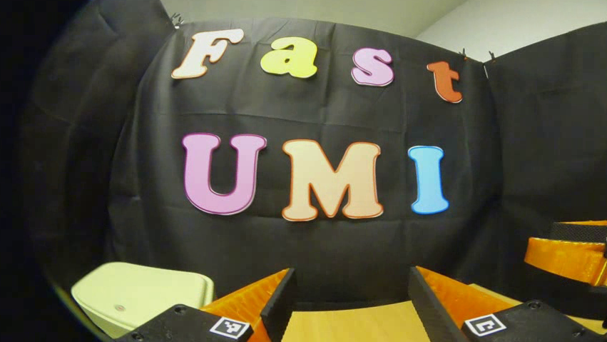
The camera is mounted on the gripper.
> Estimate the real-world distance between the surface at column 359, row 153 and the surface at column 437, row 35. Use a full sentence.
A straight line from the surface at column 359, row 153 to the surface at column 437, row 35 would be 173 centimeters long.
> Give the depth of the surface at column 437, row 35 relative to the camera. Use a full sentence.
The surface at column 437, row 35 sits 137 centimeters from the camera.
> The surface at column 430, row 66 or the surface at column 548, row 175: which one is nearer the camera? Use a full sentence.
Comparing how far the surface at column 430, row 66 and the surface at column 548, row 175 are from the camera, the nearer is the surface at column 548, row 175.
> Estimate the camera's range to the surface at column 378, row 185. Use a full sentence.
Seen from the camera, the surface at column 378, row 185 lies at a depth of 70 centimeters.
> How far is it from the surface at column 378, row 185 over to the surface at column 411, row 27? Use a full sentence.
In the real scene, the surface at column 378, row 185 and the surface at column 411, row 27 are separated by 205 centimeters, point to point.
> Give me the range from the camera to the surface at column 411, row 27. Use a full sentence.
The range from the camera to the surface at column 411, row 27 is 161 centimeters.
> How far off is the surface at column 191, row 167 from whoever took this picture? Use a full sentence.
From where the picture was taken, the surface at column 191, row 167 is about 67 centimeters away.
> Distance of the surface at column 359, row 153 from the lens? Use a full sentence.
The surface at column 359, row 153 lies at roughly 71 centimeters from the camera.
